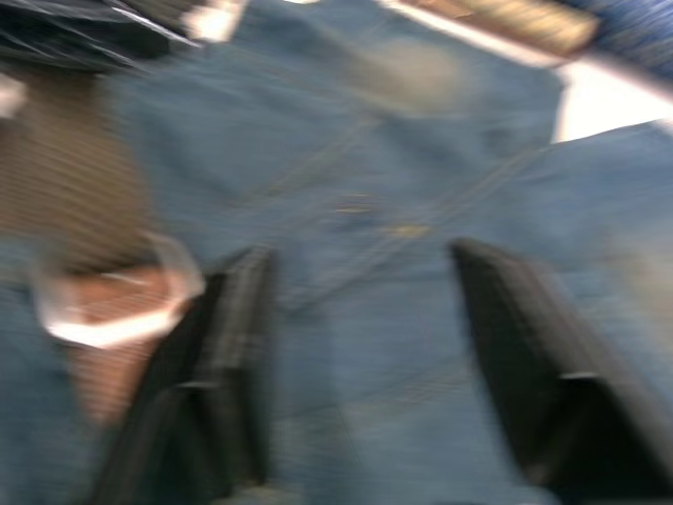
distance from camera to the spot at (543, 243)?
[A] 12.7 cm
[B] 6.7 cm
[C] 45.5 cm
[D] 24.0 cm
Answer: [D] 24.0 cm
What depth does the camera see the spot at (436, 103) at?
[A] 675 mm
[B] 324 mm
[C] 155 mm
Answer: [B] 324 mm
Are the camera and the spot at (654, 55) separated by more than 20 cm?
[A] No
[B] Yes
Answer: [B] Yes
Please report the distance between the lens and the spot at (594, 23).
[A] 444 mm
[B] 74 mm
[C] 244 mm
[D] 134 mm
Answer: [A] 444 mm
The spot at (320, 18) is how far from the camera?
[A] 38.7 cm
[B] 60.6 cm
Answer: [A] 38.7 cm
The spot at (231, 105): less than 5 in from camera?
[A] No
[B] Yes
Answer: [A] No
